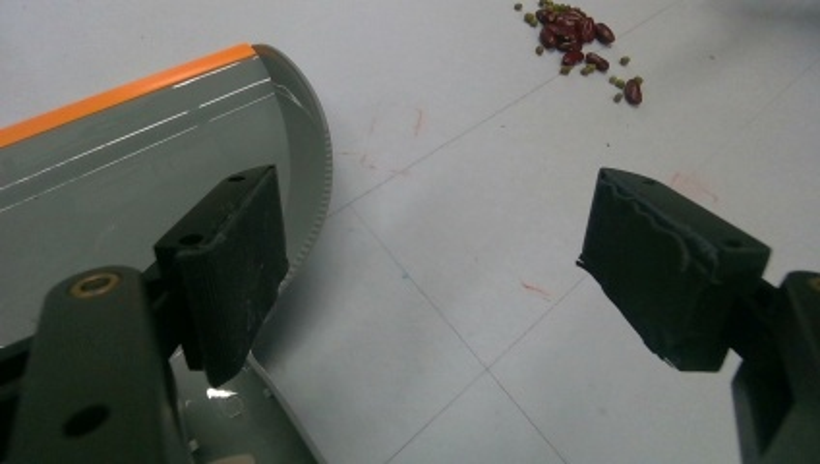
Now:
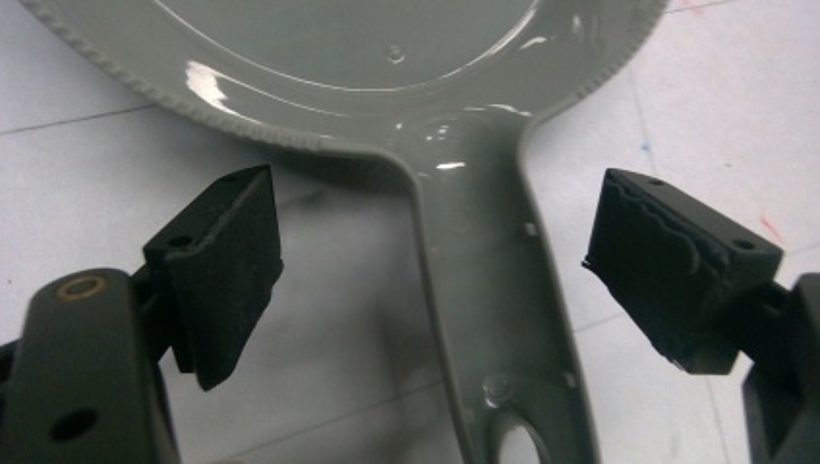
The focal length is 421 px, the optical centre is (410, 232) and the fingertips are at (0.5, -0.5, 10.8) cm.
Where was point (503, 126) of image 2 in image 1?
[275, 317]
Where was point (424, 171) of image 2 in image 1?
[196, 399]
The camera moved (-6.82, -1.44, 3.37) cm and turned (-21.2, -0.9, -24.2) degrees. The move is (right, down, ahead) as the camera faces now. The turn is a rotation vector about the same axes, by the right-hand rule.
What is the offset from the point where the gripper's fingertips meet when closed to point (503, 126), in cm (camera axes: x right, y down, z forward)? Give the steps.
In image 1: (275, 317)
Lens distortion: small
With the camera's turn undone = (275, 317) rotated by (21.2, 0.9, 24.2) degrees = (289, 101)
Disparity in x = 289 − 503 = -214 px
Pixels from centre = 289 − 410 = -121 px
Depth = (focal length × move right − pixels from centre × move ahead) / disparity = (421 × (-6.82) − (-121) × 3.37) / (-214) = (-2871.22 − (-407.77)) / (-214) = -2463.45 / (-214) = 11.5 cm
Right of the camera = (x − centre x) × depth / focal length = (503 − 410) × 11.5 / 421 = 2.5 cm
Down from the camera = (y − centre y) × depth / focal length = (126 − 232) × 11.5 / 421 = -2.9 cm
Offset = (right, down, depth) − fingertips = (2.5, -2.9, 11.5) − (0.5, -0.5, 10.8) = (2.0, -2.4, 0.7) cm
Is that point where the fingertips would close? no
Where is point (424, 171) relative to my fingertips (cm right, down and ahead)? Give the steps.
In image 1: (196, 399)
Lens distortion: small
With the camera's turn undone = (196, 399) rotated by (21.2, 0.9, 24.2) degrees = (196, 144)
Disparity in x = 196 − 424 = -228 px
Pixels from centre = 196 − 410 = -214 px
Depth = (focal length × move right − pixels from centre × move ahead) / disparity = (421 × (-6.82) − (-214) × 3.37) / (-228) = (-2871.22 − (-721.18)) / (-228) = -2150.04 / (-228) = 9.4 cm
Right of the camera = (x − centre x) × depth / focal length = (424 − 410) × 9.4 / 421 = 0.3 cm
Down from the camera = (y − centre y) × depth / focal length = (171 − 232) × 9.4 / 421 = -1.4 cm
Offset = (right, down, depth) − fingertips = (0.3, -1.4, 9.4) − (0.5, -0.5, 10.8) = (-0.2, -0.9, -1.4) cm
Is that point where the fingertips would close? maybe
